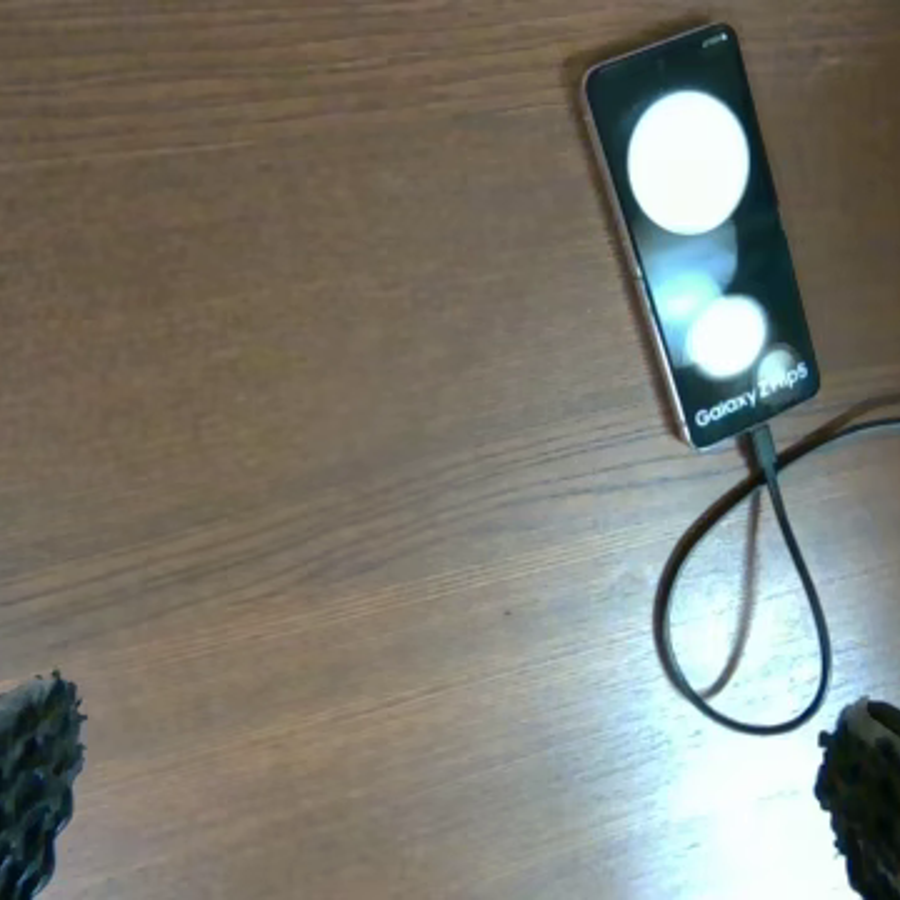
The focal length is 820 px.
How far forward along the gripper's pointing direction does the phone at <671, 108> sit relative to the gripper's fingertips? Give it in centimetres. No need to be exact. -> About 28 centimetres, forward only.
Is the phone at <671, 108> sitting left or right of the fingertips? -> I'm going with right.
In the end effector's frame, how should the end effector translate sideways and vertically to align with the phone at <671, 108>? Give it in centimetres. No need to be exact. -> It's 8 centimetres to the right and 5 centimetres up in the gripper's frame.
